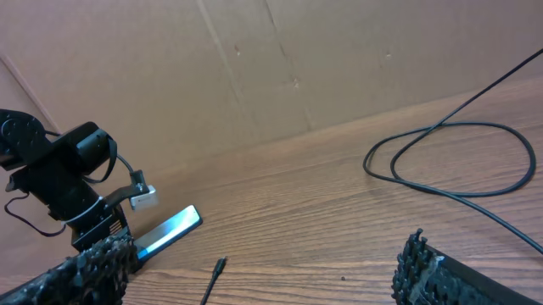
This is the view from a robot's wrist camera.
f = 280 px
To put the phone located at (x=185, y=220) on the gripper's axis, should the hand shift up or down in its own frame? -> down
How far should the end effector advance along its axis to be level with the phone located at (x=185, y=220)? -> about 32.8 cm
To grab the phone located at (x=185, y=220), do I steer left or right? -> left
